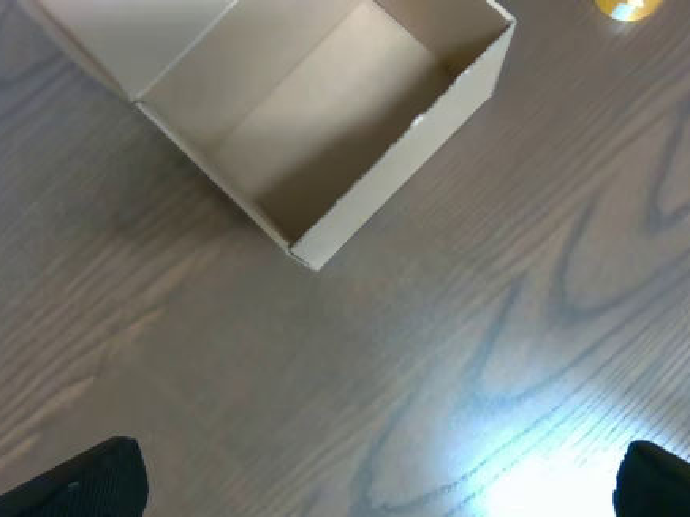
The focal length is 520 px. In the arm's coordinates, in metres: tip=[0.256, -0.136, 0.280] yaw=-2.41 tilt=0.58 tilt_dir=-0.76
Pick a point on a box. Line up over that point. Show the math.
Box: at (310, 94)
Where the gripper would land: (395, 376)
Offset right in the picture ~ -0.067 m
Offset up in the picture ~ 0.220 m
Picture right, in the arm's axes = (cos(yaw), sin(yaw)) = (cos(-2.41), sin(-2.41)) = (-0.744, -0.668)
Picture up, in the arm's axes = (-sin(yaw), cos(yaw)) = (0.668, -0.744)
Move = offset right * picture right + offset up * picture up = -0.067 * (-0.744, -0.668) + 0.220 * (0.668, -0.744) = (0.197, -0.119) m
Goal = tip + move = (0.256, -0.136) + (0.197, -0.119) = (0.453, -0.255) m
Length of the move = sqrt(0.197**2 + (-0.119)**2) = 0.230 m
Lined up before moving (within 0.02 m)? 0.230 >= 0.02, so no
